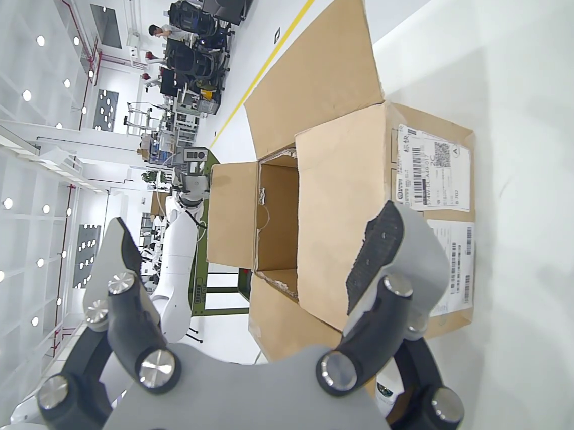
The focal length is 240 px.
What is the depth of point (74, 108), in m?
5.828
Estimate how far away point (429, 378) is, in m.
0.066
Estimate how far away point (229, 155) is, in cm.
328.8
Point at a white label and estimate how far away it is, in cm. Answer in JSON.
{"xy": [434, 167], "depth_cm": 23.5}
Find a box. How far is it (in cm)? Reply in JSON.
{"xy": [289, 217], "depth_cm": 52.0}
